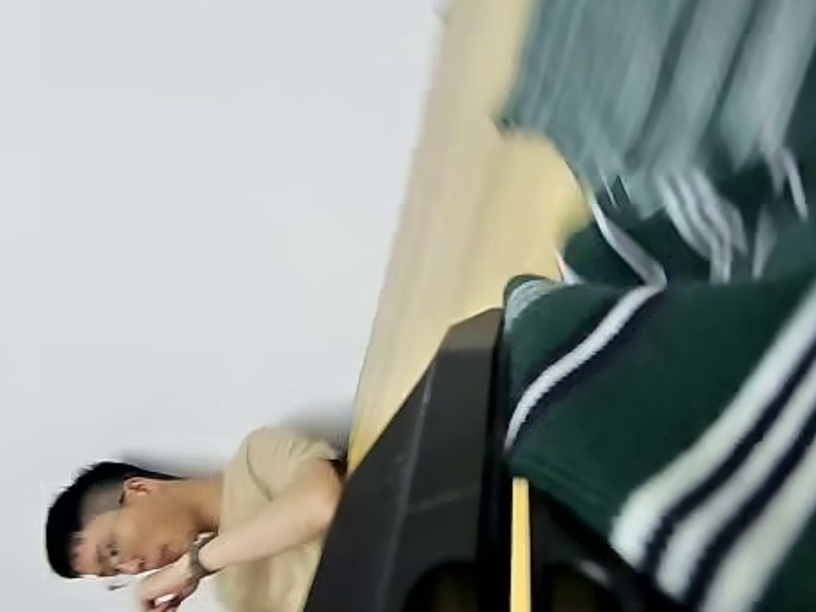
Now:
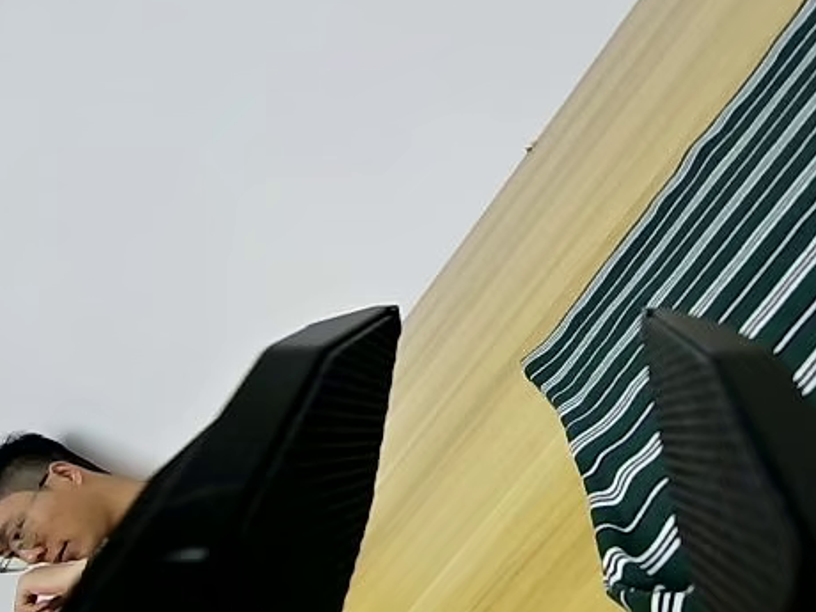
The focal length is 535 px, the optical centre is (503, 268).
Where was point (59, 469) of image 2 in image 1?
[134, 485]
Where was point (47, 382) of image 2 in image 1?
[96, 417]
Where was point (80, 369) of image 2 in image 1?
[122, 395]
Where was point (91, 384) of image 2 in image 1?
[137, 404]
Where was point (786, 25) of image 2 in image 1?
out of view
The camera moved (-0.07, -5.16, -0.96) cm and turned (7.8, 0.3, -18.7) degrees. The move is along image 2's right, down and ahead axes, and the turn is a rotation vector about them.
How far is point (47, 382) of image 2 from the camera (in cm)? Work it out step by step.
In image 1: (96, 417)
Lens distortion: small
Without the rotation = (96, 417) rotated by (-7.8, -0.3, 18.7) degrees = (40, 351)
Parallax in y = 351 - 382 = -31 px
Pixels from centre = 351 - 268 = 83 px
Depth = (focal length * move down - pixels from centre * move ahead) / parallax = (535 * (-5.16) - 83 * (-0.96)) / (-31) = (-2760.6 - (-79.68)) / (-31) = -2680.92 / (-31) = 86.5 cm
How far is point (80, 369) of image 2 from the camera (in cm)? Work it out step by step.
In image 1: (122, 395)
Lens distortion: small
Without the rotation = (122, 395) rotated by (-7.8, -0.3, 18.7) degrees = (75, 338)
Parallax in y = 338 - 369 = -31 px
Pixels from centre = 338 - 268 = 70 px
Depth = (focal length * move down - pixels from centre * move ahead) / parallax = (535 * (-5.16) - 70 * (-0.96)) / (-31) = (-2760.6 - (-67.2)) / (-31) = -2693.4 / (-31) = 86.9 cm
